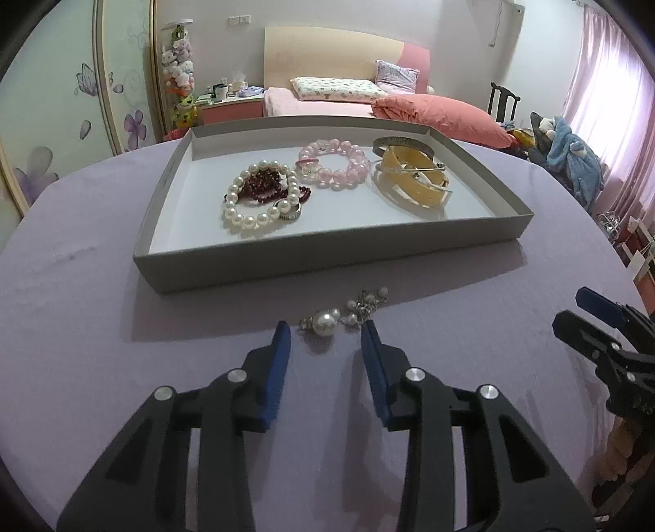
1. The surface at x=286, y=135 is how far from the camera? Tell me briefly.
Maybe 265 millimetres.
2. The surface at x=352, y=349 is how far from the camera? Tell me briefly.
Maybe 127 millimetres.
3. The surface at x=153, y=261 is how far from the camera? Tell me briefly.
Maybe 110 millimetres.
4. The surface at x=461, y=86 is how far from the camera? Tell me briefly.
Maybe 1857 millimetres.
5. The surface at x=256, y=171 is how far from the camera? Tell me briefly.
Maybe 202 millimetres.
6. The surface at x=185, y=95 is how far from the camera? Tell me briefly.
Maybe 1326 millimetres.
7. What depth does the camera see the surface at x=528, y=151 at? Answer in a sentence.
The depth is 1419 millimetres.
